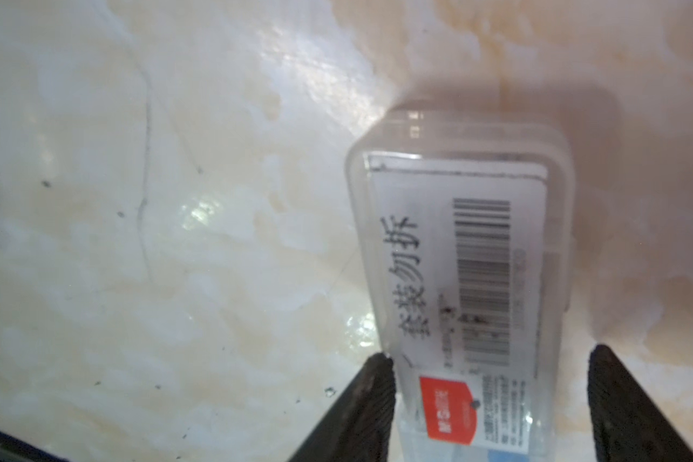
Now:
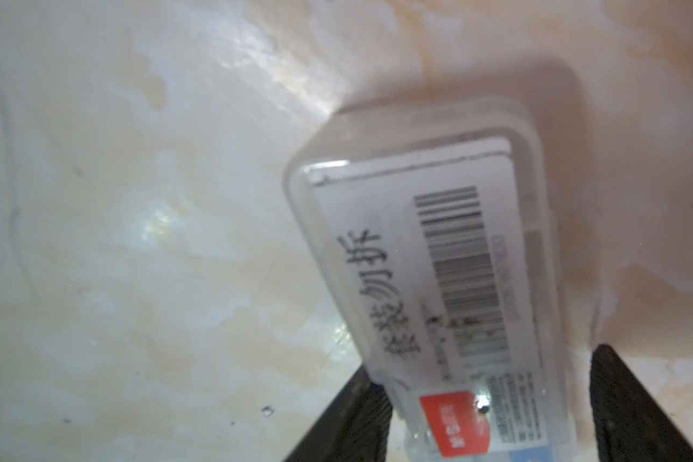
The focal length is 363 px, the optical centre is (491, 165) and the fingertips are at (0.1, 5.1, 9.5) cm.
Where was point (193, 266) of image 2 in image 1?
[282, 255]
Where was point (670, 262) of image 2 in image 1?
out of view
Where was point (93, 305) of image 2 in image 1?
[194, 285]
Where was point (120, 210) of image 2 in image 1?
[229, 203]
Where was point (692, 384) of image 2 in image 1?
out of view
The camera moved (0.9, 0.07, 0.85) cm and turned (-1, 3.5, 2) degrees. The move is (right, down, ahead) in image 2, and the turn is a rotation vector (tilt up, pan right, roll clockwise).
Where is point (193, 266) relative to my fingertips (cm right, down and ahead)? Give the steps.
Match in image 1: (282, 255)
Lens distortion: small
Without the rotation = (282, 255) rotated by (1, -3.5, -2) degrees = (256, 259)
Disparity in x = 256 - 193 = 63 px
Pixels from centre = 256 - 491 = -235 px
Depth = (focal length * move right - pixels from centre * move ahead) / disparity = (363 * 0.9 - (-235) * 0.85) / 63 = (326.7 - (-199.75)) / 63 = 526.45 / 63 = 8.4 cm
Right of the camera = (x - centre x) * depth / focal length = (193 - 491) * 8.4 / 363 = -6.9 cm
Down from the camera = (y - centre y) * depth / focal length = (266 - 165) * 8.4 / 363 = 2.3 cm
From the fingertips = (right, down, depth) - fingertips = (-6.9, 2.3, 8.4) - (0.1, 5.1, 9.5) = (-7.0, -2.8, -1.1) cm
Between the fingers? no
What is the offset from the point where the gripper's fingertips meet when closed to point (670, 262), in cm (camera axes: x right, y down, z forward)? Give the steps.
Match in image 1: out of view, so can't triangulate
Depth ~ 8.6 cm
Right of the camera = (x - centre x) * depth / focal length = (670 - 491) * 8.6 / 363 = 4.2 cm
Down from the camera = (y - centre y) * depth / focal length = (262 - 165) * 8.6 / 363 = 2.3 cm
From the fingertips = (right, down, depth) - fingertips = (4.2, 2.3, 8.6) - (0.1, 5.1, 9.5) = (4.1, -2.8, -0.9) cm
Between the fingers? no
